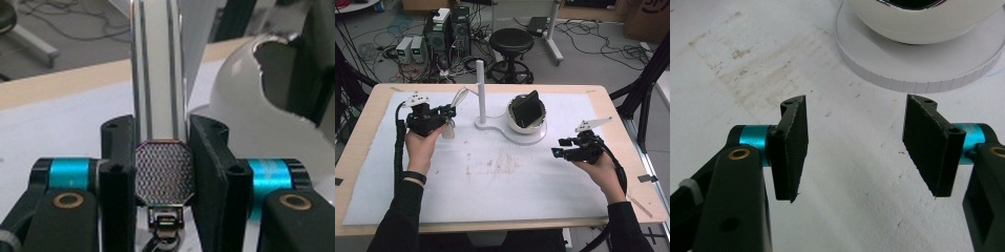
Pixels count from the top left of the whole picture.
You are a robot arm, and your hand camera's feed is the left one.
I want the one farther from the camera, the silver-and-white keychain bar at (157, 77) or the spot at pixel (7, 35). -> The farther one is the spot at pixel (7, 35).
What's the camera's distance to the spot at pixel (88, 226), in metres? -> Estimated at 0.065 m.
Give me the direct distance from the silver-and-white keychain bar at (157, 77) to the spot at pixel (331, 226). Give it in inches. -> approx 2.8 in
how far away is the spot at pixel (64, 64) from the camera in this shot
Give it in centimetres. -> Close to 174.5 cm.
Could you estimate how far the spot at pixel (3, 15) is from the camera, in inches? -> Looks like 40.3 in.
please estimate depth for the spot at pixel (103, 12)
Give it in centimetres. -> Depth: 250.3 cm.
